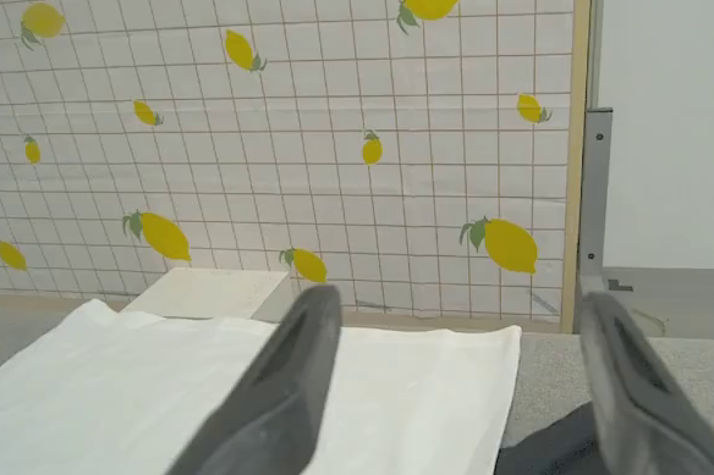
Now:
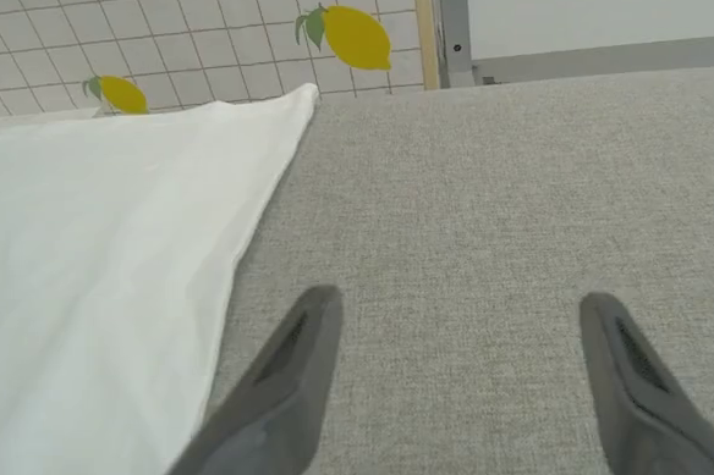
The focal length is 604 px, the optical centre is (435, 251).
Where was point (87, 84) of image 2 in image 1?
[283, 253]
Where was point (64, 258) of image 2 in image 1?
[367, 452]
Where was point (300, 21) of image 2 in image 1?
[465, 227]
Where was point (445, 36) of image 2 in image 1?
[581, 246]
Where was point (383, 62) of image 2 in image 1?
[529, 267]
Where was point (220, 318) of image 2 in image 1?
out of view
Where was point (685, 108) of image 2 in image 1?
out of view
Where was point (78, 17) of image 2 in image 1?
[291, 204]
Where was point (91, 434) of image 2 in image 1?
out of view
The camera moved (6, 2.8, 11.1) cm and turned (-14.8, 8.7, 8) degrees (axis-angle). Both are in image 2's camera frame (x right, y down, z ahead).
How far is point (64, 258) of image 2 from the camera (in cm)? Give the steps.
Match in image 1: (367, 452)
Lens distortion: small
Corrected for the turn = (367, 452) rotated by (14.8, -8.7, -8) degrees = (295, 306)
Parallax in x = 295 − 64 = 231 px
Pixels from centre = 295 − 435 = -140 px
Depth = (focal length × move right − pixels from centre × move ahead) / parallax = (604 × 6 − (-140) × 11.1) / 231 = (3624 − (-1554)) / 231 = 5178 / 231 = 22.4 cm
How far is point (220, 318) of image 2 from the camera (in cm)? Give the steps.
Match in image 1: out of view, so can't triangulate
Depth ≈ 18.5 cm
